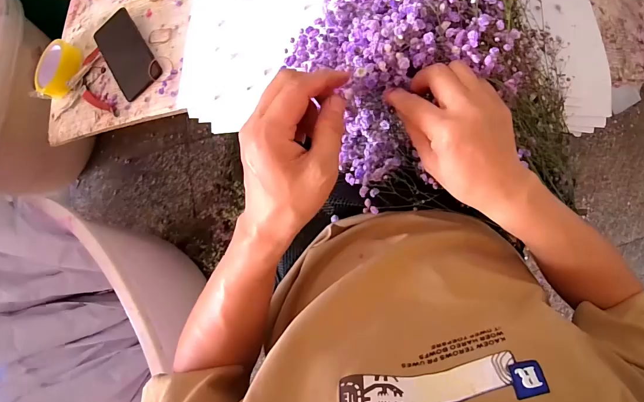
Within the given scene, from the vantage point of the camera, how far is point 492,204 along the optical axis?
28.1 centimetres

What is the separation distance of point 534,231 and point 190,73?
49.1 centimetres

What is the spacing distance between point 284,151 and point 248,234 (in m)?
0.08

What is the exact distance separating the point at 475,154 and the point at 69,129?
65.3 cm

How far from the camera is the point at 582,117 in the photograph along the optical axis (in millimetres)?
442

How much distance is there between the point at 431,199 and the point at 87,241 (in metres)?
0.57

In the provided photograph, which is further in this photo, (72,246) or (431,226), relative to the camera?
(72,246)

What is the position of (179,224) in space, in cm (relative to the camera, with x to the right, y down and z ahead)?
(-48.7, 8.1, 117.1)

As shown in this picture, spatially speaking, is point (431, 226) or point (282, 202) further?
point (431, 226)

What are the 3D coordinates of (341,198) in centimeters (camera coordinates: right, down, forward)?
(2.3, -0.3, 41.1)

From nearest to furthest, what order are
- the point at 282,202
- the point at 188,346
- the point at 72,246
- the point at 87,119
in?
the point at 282,202
the point at 188,346
the point at 87,119
the point at 72,246

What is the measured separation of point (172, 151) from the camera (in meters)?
1.20

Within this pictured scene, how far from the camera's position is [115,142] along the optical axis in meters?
1.23

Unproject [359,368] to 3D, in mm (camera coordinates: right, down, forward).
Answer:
(24, 118, 235)

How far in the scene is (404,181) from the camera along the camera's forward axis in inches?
15.12

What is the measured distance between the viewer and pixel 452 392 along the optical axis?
0.20 meters

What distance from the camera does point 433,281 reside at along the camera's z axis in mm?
293

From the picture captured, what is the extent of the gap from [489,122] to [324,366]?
0.751 ft

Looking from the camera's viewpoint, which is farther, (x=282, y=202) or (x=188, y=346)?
(x=188, y=346)

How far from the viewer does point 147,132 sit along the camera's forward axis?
1205 millimetres

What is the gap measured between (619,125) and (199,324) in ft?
4.62

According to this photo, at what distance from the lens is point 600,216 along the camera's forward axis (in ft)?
3.32

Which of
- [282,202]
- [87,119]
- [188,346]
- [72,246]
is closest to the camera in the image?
[282,202]
